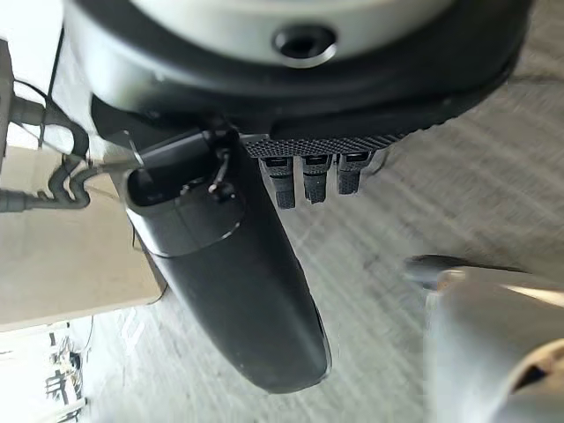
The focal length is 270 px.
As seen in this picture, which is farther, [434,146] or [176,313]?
[176,313]

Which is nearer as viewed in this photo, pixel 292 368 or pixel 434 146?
pixel 292 368

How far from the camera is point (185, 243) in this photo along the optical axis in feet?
0.204

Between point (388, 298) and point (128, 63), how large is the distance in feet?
2.191

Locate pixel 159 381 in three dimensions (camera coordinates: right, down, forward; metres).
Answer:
(-0.603, 0.798, 1.317)

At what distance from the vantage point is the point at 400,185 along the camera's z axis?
59.9 cm

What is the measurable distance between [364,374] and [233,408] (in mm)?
553

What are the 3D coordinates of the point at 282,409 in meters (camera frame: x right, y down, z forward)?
(0.005, 0.577, 0.811)

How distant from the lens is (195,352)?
1097 millimetres

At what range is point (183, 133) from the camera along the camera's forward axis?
0.056 meters

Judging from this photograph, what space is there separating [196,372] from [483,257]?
1.097 metres

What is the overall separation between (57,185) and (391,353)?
3.374ft

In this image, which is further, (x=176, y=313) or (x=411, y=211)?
(x=176, y=313)

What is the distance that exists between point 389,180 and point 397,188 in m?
0.027

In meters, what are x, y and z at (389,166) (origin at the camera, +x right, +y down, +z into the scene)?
(0.250, -0.125, 0.613)

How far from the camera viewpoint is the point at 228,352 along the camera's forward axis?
0.080 metres

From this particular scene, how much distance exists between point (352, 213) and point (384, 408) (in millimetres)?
464

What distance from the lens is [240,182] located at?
0.203ft

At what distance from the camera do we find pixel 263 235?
2.73 inches

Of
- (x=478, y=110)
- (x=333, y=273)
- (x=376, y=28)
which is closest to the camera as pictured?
(x=376, y=28)

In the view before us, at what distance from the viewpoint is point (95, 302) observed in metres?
0.970

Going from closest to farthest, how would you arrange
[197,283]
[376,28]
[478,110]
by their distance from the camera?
1. [376,28]
2. [197,283]
3. [478,110]

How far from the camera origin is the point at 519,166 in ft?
1.583
